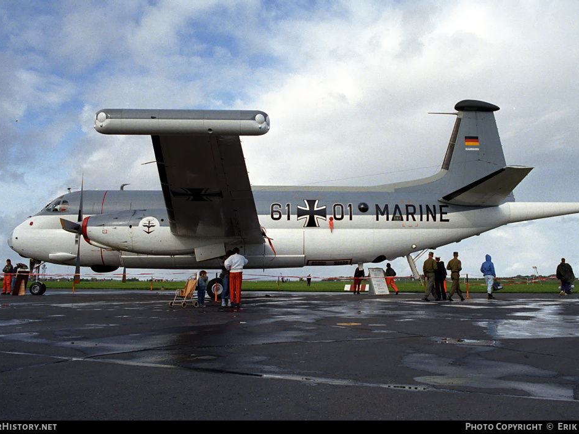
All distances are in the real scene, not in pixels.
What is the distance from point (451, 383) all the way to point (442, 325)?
4682mm

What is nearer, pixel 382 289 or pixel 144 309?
pixel 144 309

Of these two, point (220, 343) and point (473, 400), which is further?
point (220, 343)

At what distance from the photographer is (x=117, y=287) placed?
3758cm

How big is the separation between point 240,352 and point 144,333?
2673mm

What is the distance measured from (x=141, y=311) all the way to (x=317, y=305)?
508cm

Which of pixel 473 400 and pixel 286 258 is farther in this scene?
pixel 286 258

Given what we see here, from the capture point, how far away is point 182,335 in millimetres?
7428

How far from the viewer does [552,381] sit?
13.5ft

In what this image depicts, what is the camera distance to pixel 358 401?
3.47 metres

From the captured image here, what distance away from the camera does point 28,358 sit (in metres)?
5.35

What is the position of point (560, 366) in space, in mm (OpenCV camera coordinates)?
(2931, 1617, 4831)

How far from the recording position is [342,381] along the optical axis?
414 cm

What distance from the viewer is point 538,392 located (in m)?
3.73

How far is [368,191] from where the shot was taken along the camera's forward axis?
21085 millimetres

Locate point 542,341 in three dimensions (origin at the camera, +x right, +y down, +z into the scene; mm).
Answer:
(3726, 1829, 6581)

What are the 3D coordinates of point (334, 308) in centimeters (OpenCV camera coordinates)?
(129, 259, 1283)

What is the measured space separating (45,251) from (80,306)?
26.9 ft

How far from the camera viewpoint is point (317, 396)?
3.61m

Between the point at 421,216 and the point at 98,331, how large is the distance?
15.7 m

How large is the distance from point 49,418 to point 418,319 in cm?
798

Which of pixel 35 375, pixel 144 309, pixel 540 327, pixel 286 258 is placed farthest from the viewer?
pixel 286 258

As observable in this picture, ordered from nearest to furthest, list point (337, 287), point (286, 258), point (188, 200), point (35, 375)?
point (35, 375) → point (188, 200) → point (286, 258) → point (337, 287)
